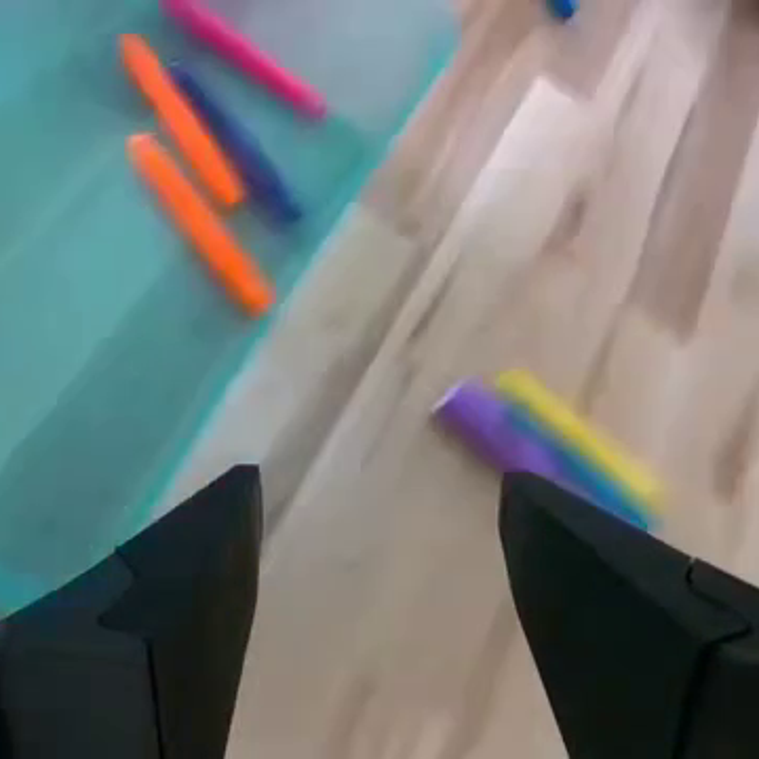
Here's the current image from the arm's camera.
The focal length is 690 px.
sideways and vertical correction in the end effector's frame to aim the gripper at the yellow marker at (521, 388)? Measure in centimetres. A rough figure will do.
right: 7 centimetres, then down: 4 centimetres
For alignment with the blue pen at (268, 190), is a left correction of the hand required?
yes
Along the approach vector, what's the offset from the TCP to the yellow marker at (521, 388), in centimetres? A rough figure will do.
~17 centimetres
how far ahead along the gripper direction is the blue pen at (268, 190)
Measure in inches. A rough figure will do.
~8 inches
